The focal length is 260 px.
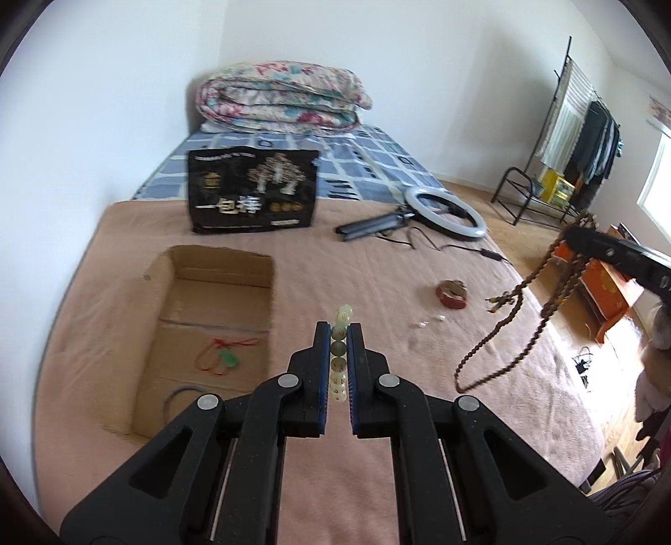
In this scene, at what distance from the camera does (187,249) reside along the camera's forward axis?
314 millimetres

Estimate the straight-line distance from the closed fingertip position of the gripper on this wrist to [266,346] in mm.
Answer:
197

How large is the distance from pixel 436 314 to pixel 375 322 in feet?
0.36

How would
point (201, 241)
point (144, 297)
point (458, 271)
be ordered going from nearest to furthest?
point (144, 297) < point (201, 241) < point (458, 271)

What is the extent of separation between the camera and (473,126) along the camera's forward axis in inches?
60.69

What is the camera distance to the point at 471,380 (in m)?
0.31

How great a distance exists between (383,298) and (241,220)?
0.28 m

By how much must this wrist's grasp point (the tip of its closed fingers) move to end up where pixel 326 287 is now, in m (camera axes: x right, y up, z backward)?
(-0.015, 0.000, -0.265)

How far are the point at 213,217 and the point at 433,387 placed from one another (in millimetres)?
435

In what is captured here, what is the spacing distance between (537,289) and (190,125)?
6.101 feet

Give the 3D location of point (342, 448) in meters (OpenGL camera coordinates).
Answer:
(0.007, -0.197, -0.227)

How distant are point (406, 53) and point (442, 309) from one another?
1.57 m

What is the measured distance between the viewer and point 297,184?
0.44 metres

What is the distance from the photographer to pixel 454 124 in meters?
1.53

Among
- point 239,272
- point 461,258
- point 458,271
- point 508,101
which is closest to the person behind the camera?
point 239,272

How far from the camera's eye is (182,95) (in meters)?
0.69

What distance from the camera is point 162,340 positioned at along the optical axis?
26.4 cm

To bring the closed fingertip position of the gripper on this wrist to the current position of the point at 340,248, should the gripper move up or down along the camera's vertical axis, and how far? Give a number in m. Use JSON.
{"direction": "up", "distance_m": 0.064}

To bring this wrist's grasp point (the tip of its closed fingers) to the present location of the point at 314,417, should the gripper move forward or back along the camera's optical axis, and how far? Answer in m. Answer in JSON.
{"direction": "back", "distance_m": 0.065}

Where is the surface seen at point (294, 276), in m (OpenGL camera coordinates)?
(-0.065, -0.018, -0.400)

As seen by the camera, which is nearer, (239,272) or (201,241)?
(239,272)

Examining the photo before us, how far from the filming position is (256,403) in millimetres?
65

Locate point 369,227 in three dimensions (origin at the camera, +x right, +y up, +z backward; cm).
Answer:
(6.5, 7.6, -51.4)

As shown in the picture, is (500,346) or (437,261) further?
(437,261)

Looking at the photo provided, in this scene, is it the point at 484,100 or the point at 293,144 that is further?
the point at 484,100

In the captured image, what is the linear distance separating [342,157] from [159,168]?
2.059 ft

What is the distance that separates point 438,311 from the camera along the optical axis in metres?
0.40
